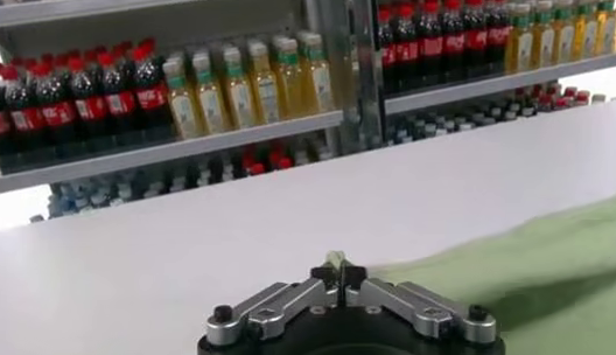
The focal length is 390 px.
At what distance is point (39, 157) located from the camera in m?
0.939

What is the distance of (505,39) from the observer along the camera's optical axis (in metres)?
1.090

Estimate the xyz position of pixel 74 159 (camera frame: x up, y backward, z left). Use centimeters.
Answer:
(4.4, -94.5, 57.2)

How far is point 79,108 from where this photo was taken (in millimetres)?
913

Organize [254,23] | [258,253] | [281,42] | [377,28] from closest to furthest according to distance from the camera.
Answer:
[258,253]
[377,28]
[281,42]
[254,23]

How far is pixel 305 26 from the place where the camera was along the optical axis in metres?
1.290

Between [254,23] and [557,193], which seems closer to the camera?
[557,193]

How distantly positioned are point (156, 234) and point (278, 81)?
69.0cm

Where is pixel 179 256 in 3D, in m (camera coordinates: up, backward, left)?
(-0.073, -0.358, 0.119)

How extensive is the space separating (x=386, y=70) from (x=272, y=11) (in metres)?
0.447

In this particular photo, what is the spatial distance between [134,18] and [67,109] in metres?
0.395

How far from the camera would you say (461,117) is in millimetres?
1281

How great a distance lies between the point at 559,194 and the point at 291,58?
29.89 inches

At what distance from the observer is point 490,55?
1.106 m

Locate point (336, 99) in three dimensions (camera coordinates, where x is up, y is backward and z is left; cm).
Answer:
(20.7, -103.2, -7.7)

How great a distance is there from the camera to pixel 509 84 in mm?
1115

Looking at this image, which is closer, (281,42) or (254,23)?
(281,42)

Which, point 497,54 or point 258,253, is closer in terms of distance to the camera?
point 258,253

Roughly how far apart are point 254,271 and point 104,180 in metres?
1.010

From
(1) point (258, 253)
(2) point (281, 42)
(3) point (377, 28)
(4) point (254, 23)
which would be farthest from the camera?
(4) point (254, 23)

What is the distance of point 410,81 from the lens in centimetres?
108.0

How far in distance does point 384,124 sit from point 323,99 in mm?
182

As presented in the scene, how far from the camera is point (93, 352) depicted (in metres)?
0.264
